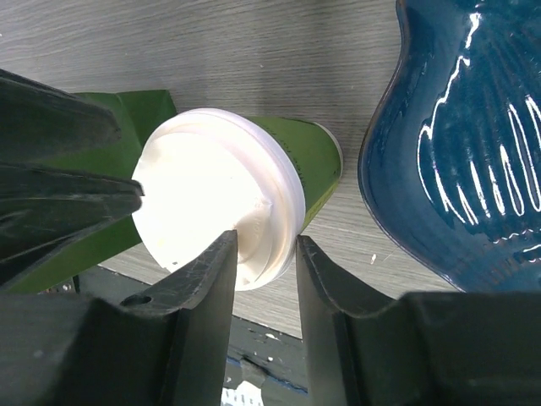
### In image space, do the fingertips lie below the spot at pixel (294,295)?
Nope.

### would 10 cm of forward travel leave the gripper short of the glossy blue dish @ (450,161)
nope

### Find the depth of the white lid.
Around 13.8 cm.

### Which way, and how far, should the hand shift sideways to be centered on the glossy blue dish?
It comes to 10.4 cm to the right.

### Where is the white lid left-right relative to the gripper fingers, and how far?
2.1 cm to the left or so.

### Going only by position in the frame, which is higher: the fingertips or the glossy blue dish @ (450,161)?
The glossy blue dish @ (450,161) is higher in the frame.

